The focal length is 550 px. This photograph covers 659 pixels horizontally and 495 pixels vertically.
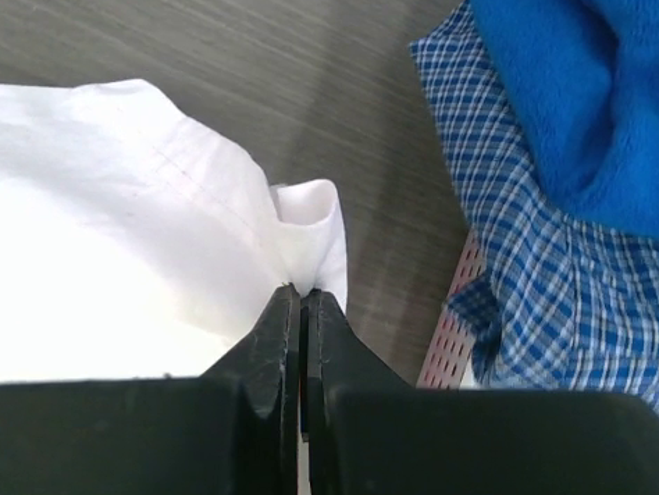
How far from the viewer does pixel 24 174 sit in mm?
231

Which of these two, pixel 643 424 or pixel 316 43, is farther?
pixel 316 43

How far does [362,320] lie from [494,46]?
0.588 ft

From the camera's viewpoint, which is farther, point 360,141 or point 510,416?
point 360,141

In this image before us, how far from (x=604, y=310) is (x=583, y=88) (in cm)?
7.3

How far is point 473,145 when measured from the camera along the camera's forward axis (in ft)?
0.621

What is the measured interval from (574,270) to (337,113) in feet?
0.613

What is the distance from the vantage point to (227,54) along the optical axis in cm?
29.1

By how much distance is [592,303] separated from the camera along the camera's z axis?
6.15 inches

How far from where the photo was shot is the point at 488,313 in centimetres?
19.8

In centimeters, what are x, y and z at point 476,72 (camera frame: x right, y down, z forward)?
(5.4, -6.4, 20.0)

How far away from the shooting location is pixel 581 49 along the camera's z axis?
0.180m

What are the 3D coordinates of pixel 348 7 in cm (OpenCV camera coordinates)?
(1.1, -13.9, 31.3)

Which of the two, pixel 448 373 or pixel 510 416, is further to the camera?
pixel 448 373

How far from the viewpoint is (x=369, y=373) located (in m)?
0.088

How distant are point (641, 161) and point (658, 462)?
148 millimetres

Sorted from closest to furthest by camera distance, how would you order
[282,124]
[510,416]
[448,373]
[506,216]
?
1. [510,416]
2. [506,216]
3. [448,373]
4. [282,124]

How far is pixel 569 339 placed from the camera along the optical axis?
15.4 cm

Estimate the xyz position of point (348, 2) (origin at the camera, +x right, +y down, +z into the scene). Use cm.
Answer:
(1.1, -14.3, 31.3)

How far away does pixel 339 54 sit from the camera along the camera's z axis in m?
0.312

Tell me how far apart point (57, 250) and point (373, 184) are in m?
0.173

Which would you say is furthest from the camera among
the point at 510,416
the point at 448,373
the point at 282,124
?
the point at 282,124
